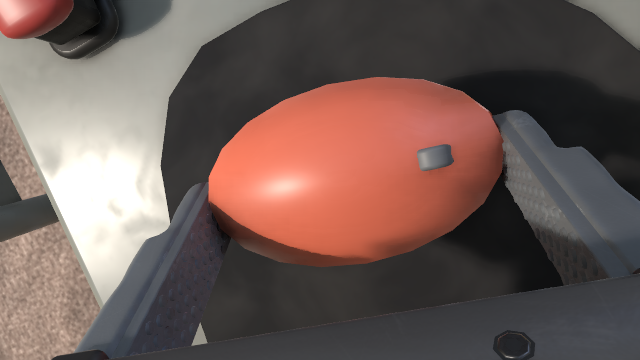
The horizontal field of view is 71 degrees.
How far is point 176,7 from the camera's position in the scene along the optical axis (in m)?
0.218

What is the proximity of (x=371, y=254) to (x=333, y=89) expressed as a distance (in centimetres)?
5.1

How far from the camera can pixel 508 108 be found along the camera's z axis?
19.2 centimetres

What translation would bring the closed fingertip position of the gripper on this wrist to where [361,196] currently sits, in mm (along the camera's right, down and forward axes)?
(0, 6, -29)

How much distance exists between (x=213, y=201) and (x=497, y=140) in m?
0.088

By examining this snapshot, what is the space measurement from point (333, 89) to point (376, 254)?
0.167ft

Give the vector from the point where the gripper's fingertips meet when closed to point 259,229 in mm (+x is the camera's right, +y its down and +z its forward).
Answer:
(-29, 17, -18)

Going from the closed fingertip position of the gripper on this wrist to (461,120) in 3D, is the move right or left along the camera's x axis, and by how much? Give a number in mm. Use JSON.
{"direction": "right", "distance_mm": 28}

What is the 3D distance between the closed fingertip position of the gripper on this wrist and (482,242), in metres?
0.081

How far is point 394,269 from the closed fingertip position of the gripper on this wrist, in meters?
0.071

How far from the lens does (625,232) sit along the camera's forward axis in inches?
3.23

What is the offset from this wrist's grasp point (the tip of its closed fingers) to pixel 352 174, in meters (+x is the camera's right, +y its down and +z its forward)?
(-0.002, 0.000, -0.030)

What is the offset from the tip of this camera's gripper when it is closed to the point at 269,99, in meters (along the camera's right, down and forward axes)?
(-0.034, -0.036, 0.057)

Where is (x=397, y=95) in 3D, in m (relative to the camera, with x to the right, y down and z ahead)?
(0.022, -0.024, 0.128)

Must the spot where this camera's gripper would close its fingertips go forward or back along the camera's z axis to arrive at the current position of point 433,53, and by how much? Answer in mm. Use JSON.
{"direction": "forward", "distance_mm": 43}

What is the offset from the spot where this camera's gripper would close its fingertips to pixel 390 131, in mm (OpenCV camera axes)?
(8, -11, -30)

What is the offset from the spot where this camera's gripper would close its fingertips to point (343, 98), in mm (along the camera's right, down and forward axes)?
(-4, -22, -22)

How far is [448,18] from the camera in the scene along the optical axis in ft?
0.634

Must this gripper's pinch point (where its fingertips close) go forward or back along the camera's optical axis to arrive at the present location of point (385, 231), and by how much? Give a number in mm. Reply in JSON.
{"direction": "back", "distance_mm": 26}

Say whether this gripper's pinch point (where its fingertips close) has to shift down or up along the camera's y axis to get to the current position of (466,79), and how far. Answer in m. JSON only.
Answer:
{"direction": "up", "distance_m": 0.041}
